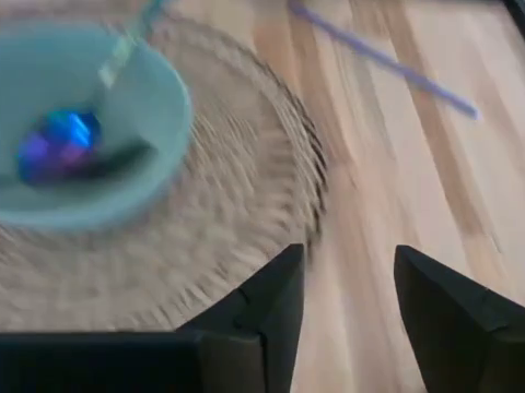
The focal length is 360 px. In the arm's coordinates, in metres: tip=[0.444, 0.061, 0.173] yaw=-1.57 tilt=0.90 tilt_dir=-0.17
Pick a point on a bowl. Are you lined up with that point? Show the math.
Bowl: at (32, 197)
Going straight down, the gripper lands at: (281, 340)
Offset right in the picture ≈ -0.180 m
Offset up in the picture ≈ 0.082 m
Picture right, in the arm's axes = (cos(yaw), sin(yaw)) = (cos(-1.57), sin(-1.57)) = (0.001, -1.000)
Picture up, in the arm's axes = (-sin(yaw), cos(yaw)) = (1.000, 0.001)
Move = offset right × picture right + offset up × picture up = -0.180 × (0.001, -1.000) + 0.082 × (1.000, 0.001) = (0.082, 0.180) m
New position = tip + move = (0.444, 0.061) + (0.082, 0.180) = (0.526, 0.241) m
Distance to move = √(0.082² + 0.180²) = 0.198 m
Lined up (within 0.02 m)? 0.198 ≥ 0.02, so no
